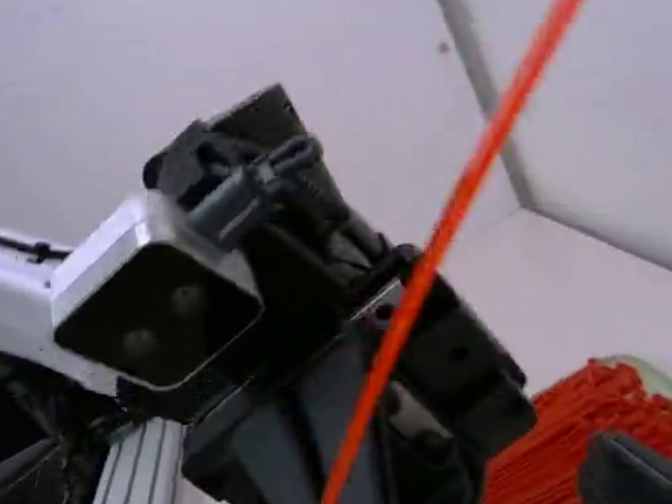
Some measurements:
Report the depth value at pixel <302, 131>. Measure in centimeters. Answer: 21.9 cm.
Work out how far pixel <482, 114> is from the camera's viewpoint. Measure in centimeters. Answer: 88.3 cm.
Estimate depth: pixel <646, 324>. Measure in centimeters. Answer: 57.4 cm.
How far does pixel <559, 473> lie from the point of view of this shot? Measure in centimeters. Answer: 45.6 cm.
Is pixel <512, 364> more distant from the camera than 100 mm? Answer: Yes.
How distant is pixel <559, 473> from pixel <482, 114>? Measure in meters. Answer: 0.597 m.
